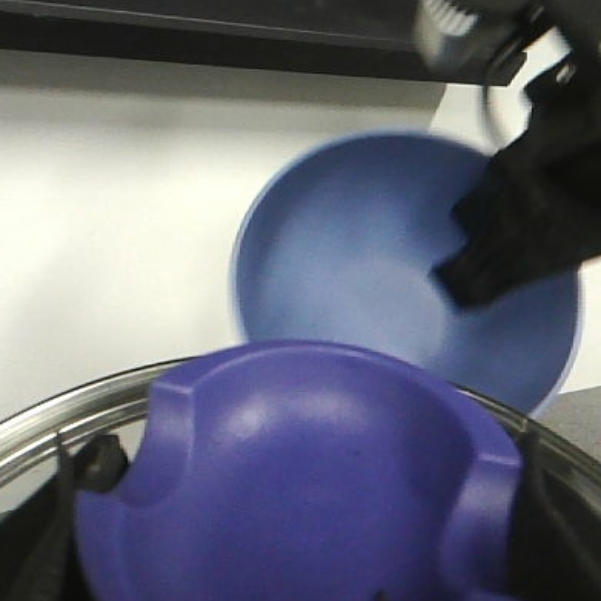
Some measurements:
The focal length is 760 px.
**Question:** The gripper must shift which way to line up with the lighter blue bowl @ [343, 239], left or right?
**Answer:** right

**Question:** Along the line the hand is pointing, how far ahead of the fingertips does the lighter blue bowl @ [343, 239] lie? No need to be exact.
**Answer:** ~239 mm

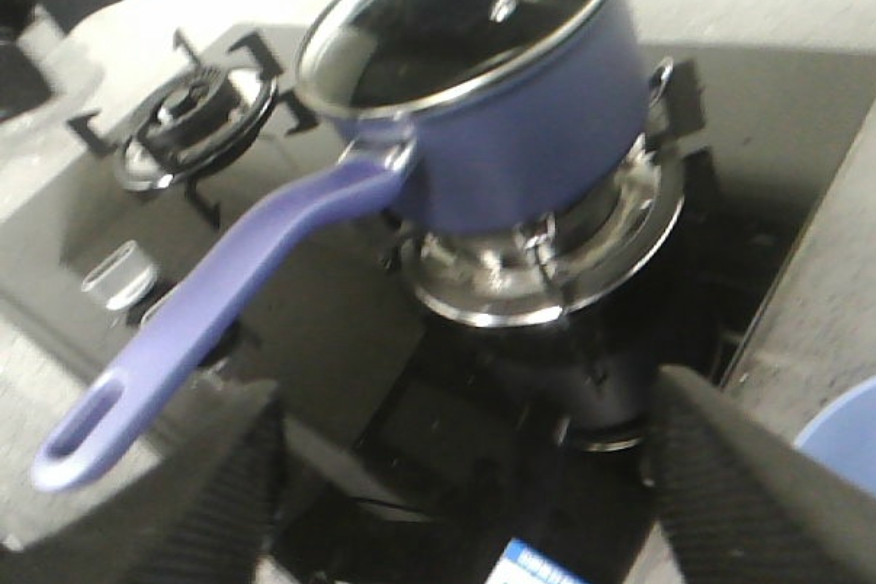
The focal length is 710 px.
**Question:** The gripper must shift which way to line up with the lighter blue bowl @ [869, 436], left or right?
**Answer:** right

**Question:** Along the line the hand is pointing, how far ahead of the fingertips does the lighter blue bowl lie? No need to be exact.
**Answer:** ~103 mm

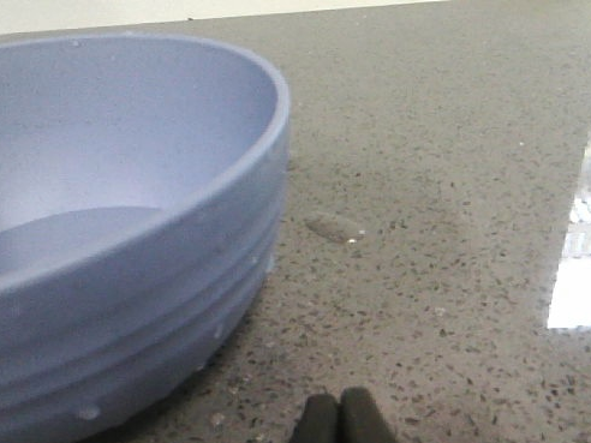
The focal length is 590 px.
**Question:** The gripper must shift which way to line up with the lighter blue bowl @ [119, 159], left or right?
**Answer:** left

**Question:** Along the line the hand is pointing, how far ahead of the fingertips does the lighter blue bowl lie? No need to be exact.
**Answer:** ~137 mm

